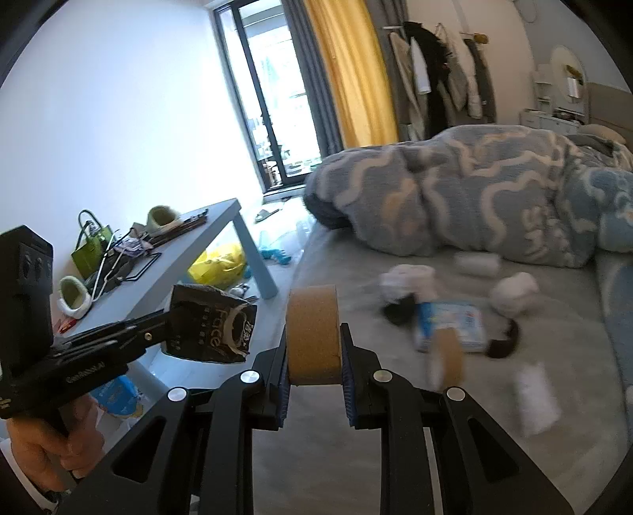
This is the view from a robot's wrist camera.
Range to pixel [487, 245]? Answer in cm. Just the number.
27.8
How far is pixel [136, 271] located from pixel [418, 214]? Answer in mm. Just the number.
686
